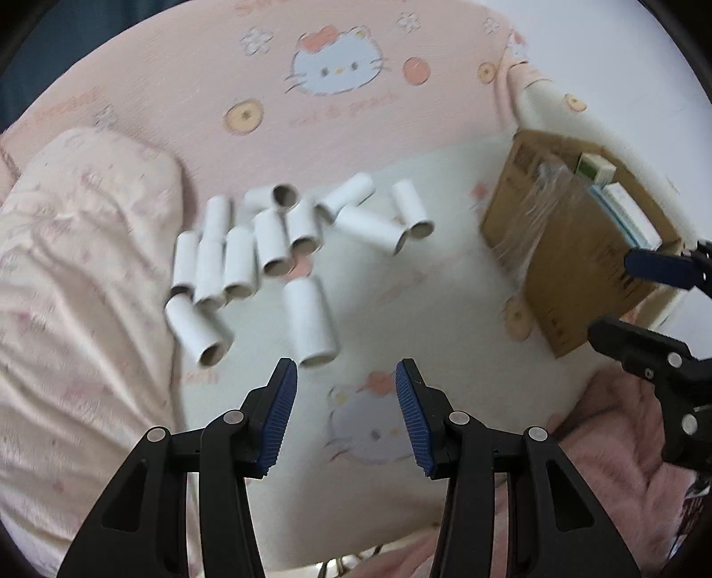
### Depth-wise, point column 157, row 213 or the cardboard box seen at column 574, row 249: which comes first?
cardboard box seen at column 574, row 249

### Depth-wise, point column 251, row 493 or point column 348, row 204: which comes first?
point column 251, row 493

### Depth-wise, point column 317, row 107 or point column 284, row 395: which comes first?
point column 284, row 395

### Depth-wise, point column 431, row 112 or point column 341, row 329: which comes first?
point column 341, row 329

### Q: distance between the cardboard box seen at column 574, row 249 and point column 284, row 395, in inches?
12.8

